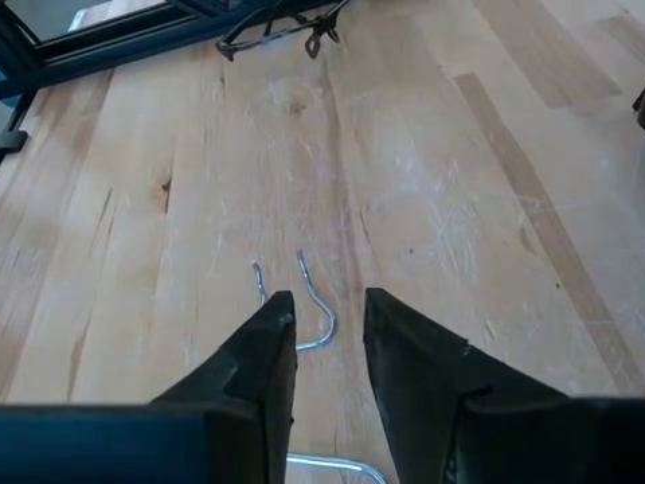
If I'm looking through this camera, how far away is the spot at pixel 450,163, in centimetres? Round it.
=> about 28 centimetres
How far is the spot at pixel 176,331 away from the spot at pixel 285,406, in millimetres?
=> about 179 millimetres
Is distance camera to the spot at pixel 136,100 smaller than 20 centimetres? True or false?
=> false
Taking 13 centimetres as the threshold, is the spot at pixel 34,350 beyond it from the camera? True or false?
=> true
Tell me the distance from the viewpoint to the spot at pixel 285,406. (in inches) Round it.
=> about 3 inches
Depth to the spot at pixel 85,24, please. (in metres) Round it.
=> about 0.54 metres
